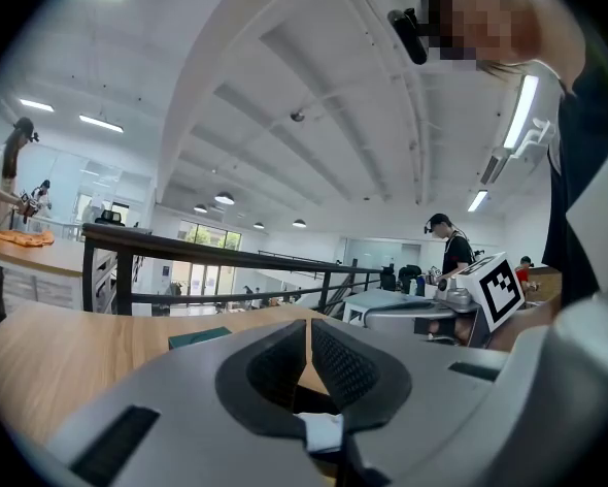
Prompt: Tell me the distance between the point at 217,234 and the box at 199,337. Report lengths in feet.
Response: About 25.0 ft

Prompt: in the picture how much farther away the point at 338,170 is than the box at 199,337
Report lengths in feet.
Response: About 13.6 ft

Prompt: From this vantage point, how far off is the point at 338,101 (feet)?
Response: About 6.7 ft

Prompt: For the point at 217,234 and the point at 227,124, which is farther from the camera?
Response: The point at 217,234

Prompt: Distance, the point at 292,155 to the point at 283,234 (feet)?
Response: About 14.1 ft

